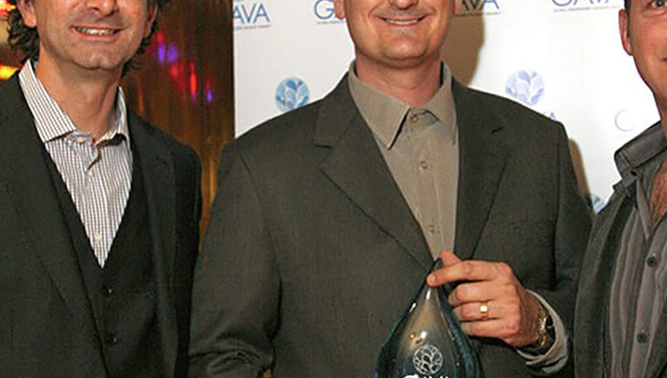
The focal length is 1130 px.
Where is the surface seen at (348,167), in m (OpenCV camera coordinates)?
(0.03, -0.04, 2.23)

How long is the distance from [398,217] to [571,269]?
40 centimetres

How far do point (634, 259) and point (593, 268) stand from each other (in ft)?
0.32

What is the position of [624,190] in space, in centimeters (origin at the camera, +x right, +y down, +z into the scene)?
(55, 0, 213)

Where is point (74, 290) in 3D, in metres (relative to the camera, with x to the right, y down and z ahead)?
(-0.51, 0.20, 2.21)

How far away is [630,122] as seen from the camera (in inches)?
120

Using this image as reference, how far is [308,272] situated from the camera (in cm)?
221

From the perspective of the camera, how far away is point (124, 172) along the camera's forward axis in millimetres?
2442

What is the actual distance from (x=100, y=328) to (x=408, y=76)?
80 centimetres

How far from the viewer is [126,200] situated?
241 centimetres

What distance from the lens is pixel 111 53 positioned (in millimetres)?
2356

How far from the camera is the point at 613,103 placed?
308 cm

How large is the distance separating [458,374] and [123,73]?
112 cm

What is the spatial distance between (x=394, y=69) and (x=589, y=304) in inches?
24.3

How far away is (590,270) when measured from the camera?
6.91 feet

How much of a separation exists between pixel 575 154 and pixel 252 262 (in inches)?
47.6

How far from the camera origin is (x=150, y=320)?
235 cm

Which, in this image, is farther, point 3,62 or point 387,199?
point 3,62

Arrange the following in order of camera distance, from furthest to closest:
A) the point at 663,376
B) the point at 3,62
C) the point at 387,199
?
the point at 3,62 → the point at 387,199 → the point at 663,376

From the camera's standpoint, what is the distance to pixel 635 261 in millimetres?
2016

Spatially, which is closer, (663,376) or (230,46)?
(663,376)

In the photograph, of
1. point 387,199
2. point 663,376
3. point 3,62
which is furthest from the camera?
point 3,62
